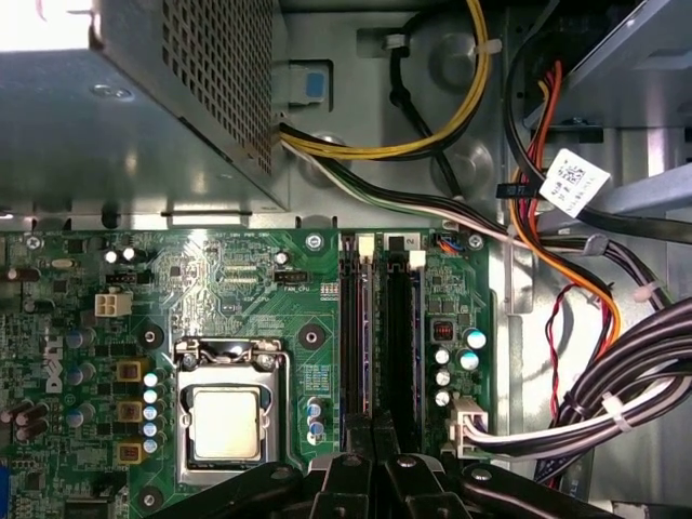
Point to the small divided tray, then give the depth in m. I can't answer that: there isn't a small divided tray in the photo.
Roughly how far is the metal power supply at pixel (x=142, y=97) from the point at (x=297, y=417) in the actual scene? In m, please. Roughly is fine. Reply in plain English. Around 0.16 m, point to point.
Estimate depth: the point at (x=264, y=66). In m, please. Roughly is fine. Reply in plain English. Roughly 0.16 m from the viewpoint.
From this vantage point, how far off is the point at (x=353, y=489)? In m, please. Roughly is fine. Reply in plain English. 0.09 m from the camera.
What distance is there between the green motherboard at pixel (x=228, y=281) and the point at (x=437, y=115)? In m, please. Roughly is fine. Reply in plain English. About 0.13 m apart.
Can the camera see the processor socket right now? Yes or no? yes
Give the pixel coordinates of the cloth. I can't tell, because I don't see any cloth.
